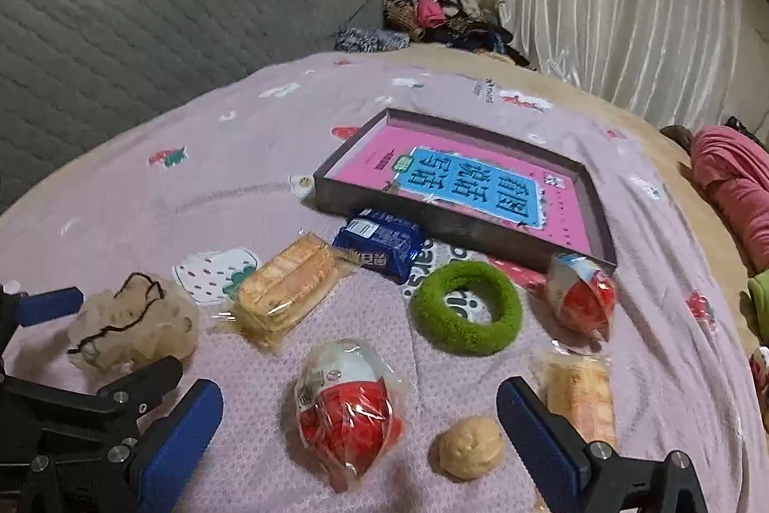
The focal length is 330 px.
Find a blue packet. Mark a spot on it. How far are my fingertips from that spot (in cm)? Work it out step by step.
Where the fingertips would meet: at (364, 376), depth: about 12.9 cm
Blue packet: at (387, 242), depth: about 25.2 cm
Ahead = object depth - fingertip depth = 25.2 - 12.9 = 12.3 cm
Right of the fingertips: about 1.8 cm
Down from the fingertips: about -6.9 cm
Distance = sqrt(ahead^2 + right^2 + down^2) = sqrt(12.3^2 + 1.8^2 + (-6.9)^2) = 14.2 cm
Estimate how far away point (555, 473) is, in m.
0.066
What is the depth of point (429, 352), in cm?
20.1
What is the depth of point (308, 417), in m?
0.138
